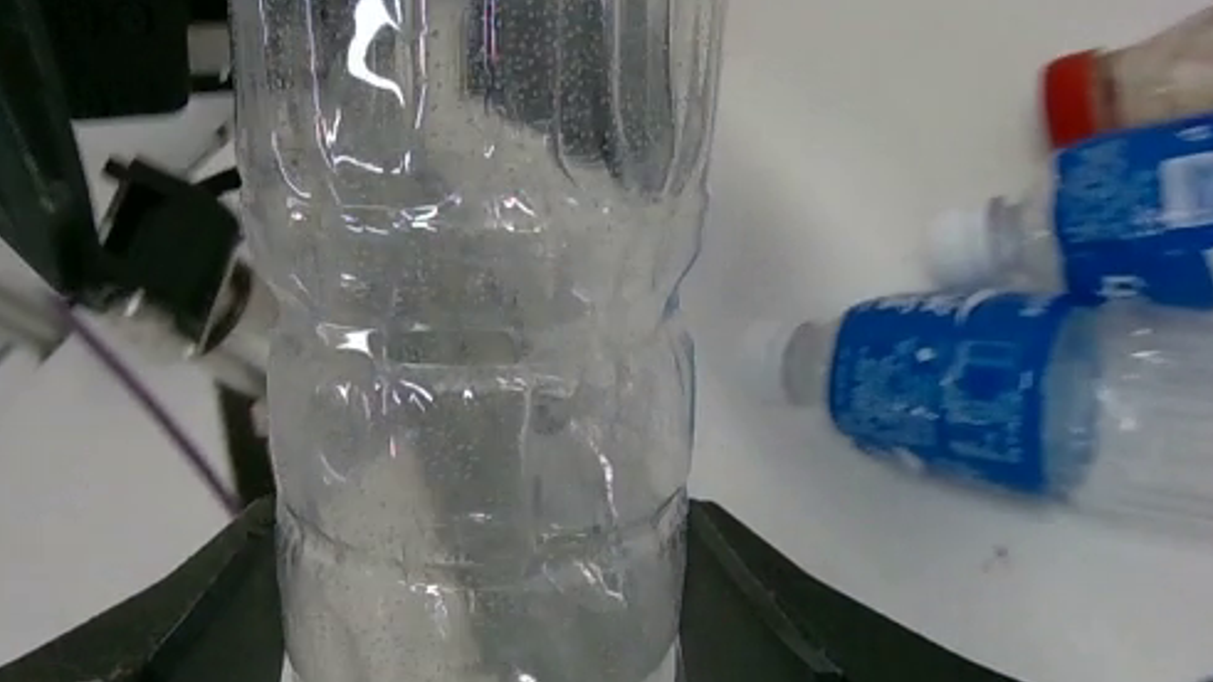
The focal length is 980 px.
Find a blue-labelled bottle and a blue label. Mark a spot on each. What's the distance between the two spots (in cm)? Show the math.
Blue-labelled bottle: pixel (1130, 413), depth ≈ 32.1 cm
Blue label: pixel (937, 376), depth ≈ 30.1 cm
Offset in the image plane ≈ 7.5 cm
Depth offset = 32.1 − 30.1 = 2.0 cm
Distance = √(offset in the image plane² + depth offset²) = √(7.5² + 2.0²) = 7.8 cm
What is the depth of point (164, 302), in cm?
47.3
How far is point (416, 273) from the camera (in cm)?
10.8
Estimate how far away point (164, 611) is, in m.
0.10
